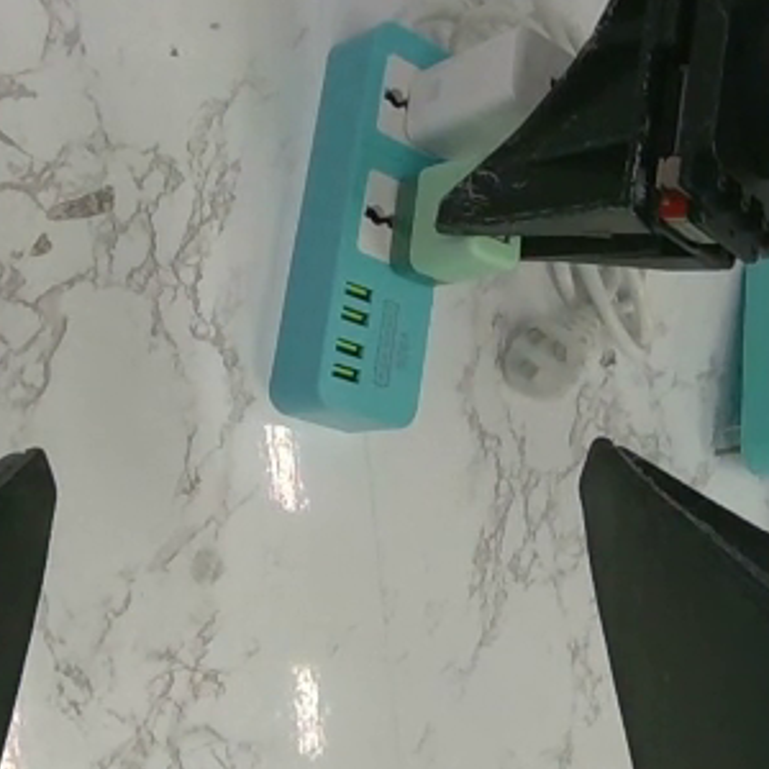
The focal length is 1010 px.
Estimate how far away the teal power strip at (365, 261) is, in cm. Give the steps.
Real size ≈ 16.1 cm
Edges: (338, 429), (404, 30)
Size in the image = √((404 - 338)² + (429 - 30)²) = 404 px
Depth = focal length · real size / size in the image = 1010 · 16.1 / 404 = 40.3 cm
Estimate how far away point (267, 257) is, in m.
0.389
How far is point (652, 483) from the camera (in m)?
0.123
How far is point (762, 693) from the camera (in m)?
0.088
